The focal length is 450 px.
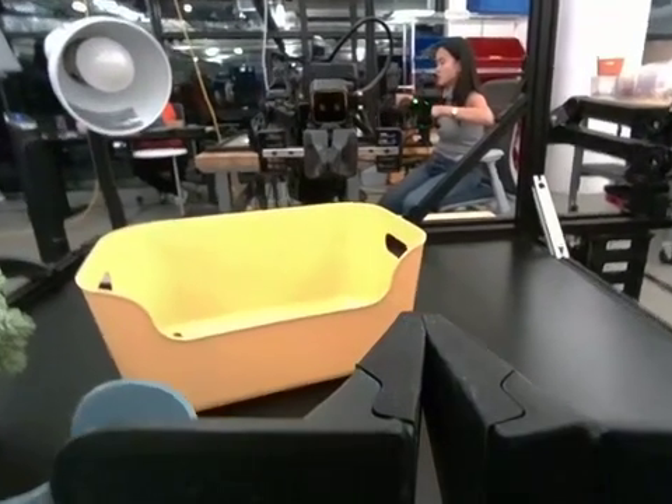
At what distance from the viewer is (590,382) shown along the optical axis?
38.2 cm

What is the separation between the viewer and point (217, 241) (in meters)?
0.533

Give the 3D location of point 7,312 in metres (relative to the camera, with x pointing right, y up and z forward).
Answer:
(-0.261, -0.049, 0.386)

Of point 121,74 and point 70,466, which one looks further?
point 121,74

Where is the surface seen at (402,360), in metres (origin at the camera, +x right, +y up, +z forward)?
(0.011, -0.018, 0.076)

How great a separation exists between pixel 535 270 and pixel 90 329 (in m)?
0.578

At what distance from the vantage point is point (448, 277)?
2.043 ft

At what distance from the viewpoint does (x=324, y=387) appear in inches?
16.56

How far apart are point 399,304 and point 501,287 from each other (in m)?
0.224

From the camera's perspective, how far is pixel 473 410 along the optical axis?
63 mm

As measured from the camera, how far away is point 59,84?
60.7 cm

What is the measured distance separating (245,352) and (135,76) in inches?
17.64

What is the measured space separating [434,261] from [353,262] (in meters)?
0.173

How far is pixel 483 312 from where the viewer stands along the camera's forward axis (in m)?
0.521

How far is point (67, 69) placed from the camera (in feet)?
2.000

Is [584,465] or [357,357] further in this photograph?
[357,357]

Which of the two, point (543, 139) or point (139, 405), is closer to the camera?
point (139, 405)
